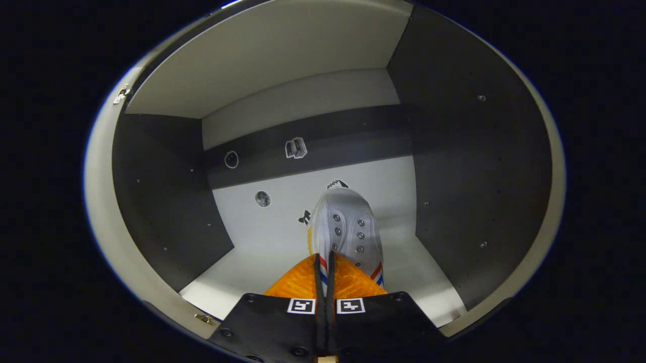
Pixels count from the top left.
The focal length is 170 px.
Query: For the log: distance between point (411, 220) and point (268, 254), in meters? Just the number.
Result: 0.354
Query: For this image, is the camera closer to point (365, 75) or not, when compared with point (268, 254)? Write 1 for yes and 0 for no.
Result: 1
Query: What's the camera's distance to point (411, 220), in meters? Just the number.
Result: 0.313
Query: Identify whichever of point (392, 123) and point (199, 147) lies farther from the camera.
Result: point (199, 147)
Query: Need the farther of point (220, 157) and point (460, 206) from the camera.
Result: point (220, 157)
